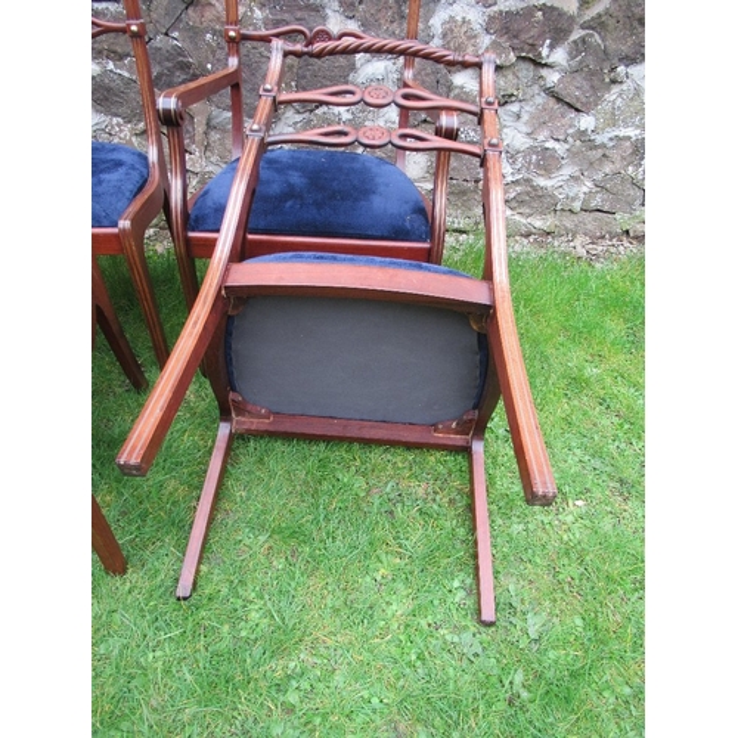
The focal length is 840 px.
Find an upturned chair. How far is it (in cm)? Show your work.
Position in the image: (356, 316)
Endpoints: (188, 595), (378, 42)
Size in the image = √((378 − 188)² + (595 − 42)²) = 585 px
Actual size ≈ 97.0 cm
Depth = focal length × actual size / size in the image = 840 × 97.0 / 585 = 139.3 cm
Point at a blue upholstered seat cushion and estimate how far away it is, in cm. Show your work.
Position in the image: (356, 353)
Endpoints: (226, 341), (486, 365)
Size in the image = √((486 − 226)² + (365 − 341)²) = 261 px
Actual size ≈ 44.4 cm
Depth = focal length × actual size / size in the image = 840 × 44.4 / 261 = 142.9 cm
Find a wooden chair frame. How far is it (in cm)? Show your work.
Position in the image: (352, 287)
Endpoints: (183, 597), (422, 47)
Size in the image = √((422 − 183)² + (597 − 47)²) = 600 px
Actual size ≈ 89.6 cm
Depth = focal length × actual size / size in the image = 840 × 89.6 / 600 = 125.4 cm
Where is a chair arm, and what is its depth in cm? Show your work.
Position in the image: (192, 95)
Endpoints: (158, 114), (238, 70)
Size in the image = √((238 − 158)² + (114 − 70)²) = 91 px
Actual size ≈ 16.7 cm
Depth = focal length × actual size / size in the image = 840 × 16.7 / 91 = 154.2 cm
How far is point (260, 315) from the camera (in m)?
1.367
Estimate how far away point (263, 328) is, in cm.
138.8
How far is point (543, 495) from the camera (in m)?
1.027
